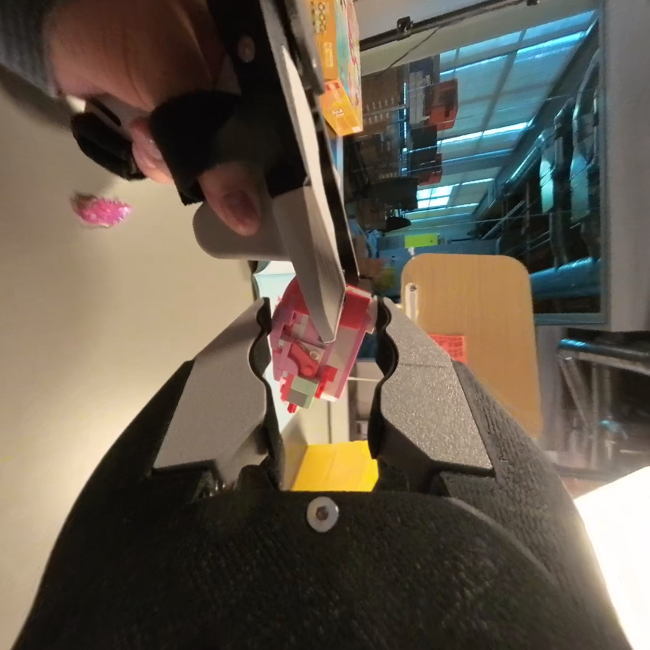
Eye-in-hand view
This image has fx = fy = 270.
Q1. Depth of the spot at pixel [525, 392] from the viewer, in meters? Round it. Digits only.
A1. 0.48

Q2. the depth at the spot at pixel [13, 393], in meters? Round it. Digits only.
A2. 0.12

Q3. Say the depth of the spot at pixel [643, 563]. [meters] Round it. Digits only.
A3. 0.53

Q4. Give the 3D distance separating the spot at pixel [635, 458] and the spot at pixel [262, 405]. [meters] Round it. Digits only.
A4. 3.99

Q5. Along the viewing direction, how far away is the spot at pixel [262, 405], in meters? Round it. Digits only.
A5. 0.08

